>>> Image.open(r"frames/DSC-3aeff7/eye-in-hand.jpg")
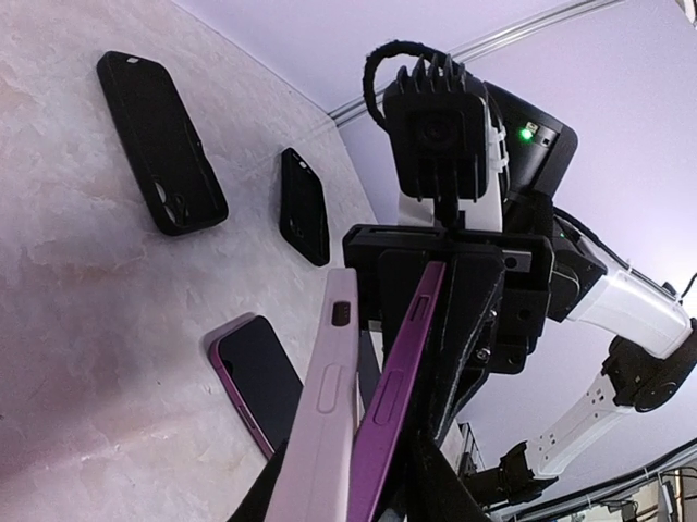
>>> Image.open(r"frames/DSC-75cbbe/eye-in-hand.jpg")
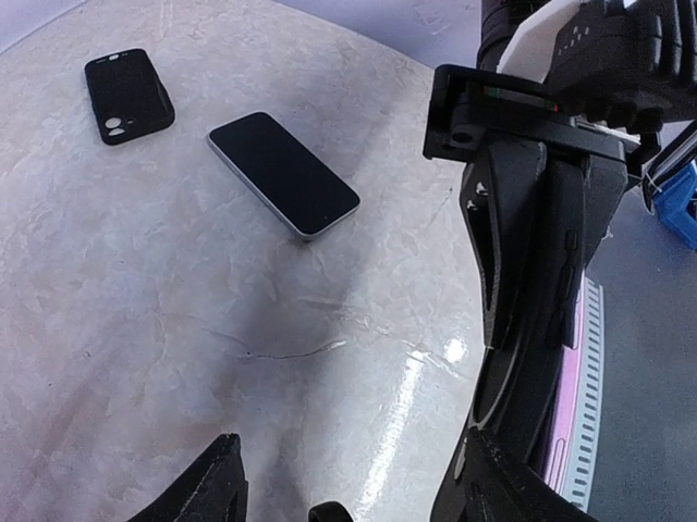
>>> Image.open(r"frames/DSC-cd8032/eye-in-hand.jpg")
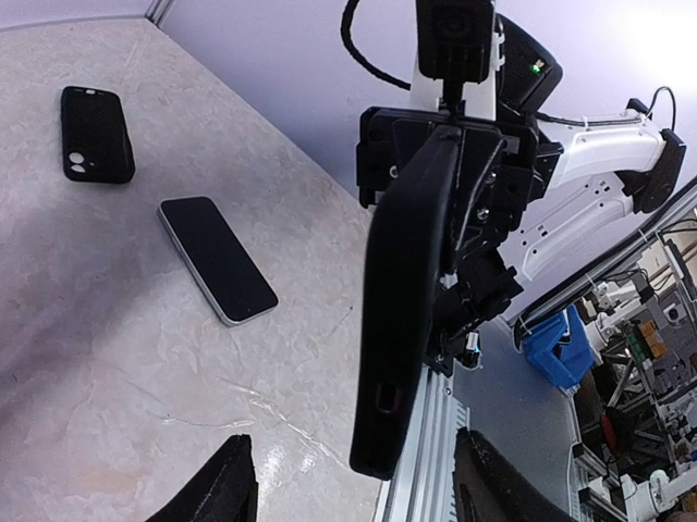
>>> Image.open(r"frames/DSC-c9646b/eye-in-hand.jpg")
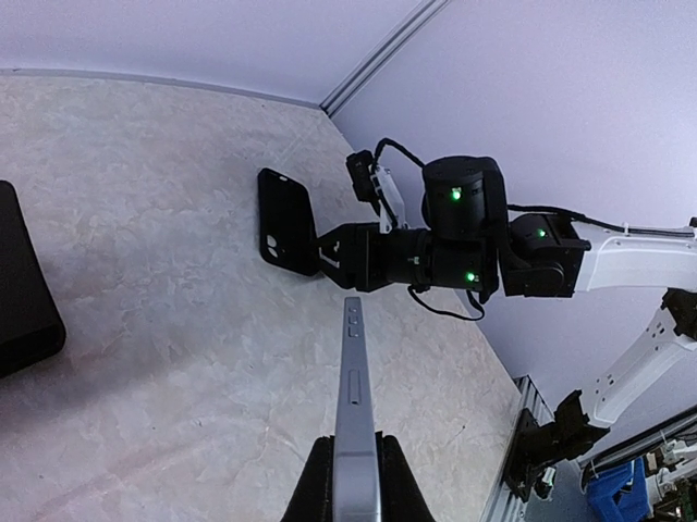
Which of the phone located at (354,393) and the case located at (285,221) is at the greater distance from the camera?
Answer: My answer is the case.
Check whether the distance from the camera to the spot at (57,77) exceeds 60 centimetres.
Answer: No.
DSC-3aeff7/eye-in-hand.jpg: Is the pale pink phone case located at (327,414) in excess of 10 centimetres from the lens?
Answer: No.
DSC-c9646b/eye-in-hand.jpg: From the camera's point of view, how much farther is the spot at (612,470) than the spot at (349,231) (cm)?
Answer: The gap is 24.6 centimetres.
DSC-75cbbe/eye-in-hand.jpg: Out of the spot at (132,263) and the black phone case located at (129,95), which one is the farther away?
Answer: The black phone case located at (129,95) is farther.
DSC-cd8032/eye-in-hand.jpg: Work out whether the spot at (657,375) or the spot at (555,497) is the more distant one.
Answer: The spot at (657,375), it's more distant.
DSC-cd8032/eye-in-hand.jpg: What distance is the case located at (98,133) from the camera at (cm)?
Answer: Approximately 33.1 centimetres.
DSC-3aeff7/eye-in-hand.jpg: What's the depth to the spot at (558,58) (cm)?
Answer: It's roughly 67.6 centimetres from the lens.
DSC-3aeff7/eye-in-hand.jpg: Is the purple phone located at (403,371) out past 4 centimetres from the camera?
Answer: Yes.
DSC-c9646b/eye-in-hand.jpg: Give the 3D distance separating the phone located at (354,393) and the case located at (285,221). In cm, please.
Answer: Close to 38.0 centimetres.
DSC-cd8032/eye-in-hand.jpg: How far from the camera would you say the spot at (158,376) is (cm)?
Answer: The camera is 25.4 centimetres from the spot at (158,376).
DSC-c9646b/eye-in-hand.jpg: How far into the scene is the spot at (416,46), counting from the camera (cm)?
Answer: About 72.2 centimetres from the camera.
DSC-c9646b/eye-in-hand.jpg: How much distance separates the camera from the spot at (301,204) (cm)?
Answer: Its depth is about 49.2 centimetres.
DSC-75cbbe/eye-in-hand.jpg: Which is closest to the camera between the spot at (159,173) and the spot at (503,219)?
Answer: Looks like the spot at (503,219).
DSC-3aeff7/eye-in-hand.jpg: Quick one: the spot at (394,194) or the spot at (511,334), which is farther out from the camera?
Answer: That would be the spot at (394,194).
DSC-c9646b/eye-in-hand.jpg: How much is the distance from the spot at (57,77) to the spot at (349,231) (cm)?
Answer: I get 38.4 centimetres.
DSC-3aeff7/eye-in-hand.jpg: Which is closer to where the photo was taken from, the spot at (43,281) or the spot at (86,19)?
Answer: The spot at (43,281) sits closer.
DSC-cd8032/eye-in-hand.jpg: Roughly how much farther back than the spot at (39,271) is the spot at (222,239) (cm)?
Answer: Roughly 14.8 centimetres.
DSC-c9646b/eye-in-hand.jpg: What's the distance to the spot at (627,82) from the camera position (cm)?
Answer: 52.0 centimetres.
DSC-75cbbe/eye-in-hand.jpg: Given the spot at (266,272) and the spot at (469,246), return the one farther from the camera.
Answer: My answer is the spot at (469,246).
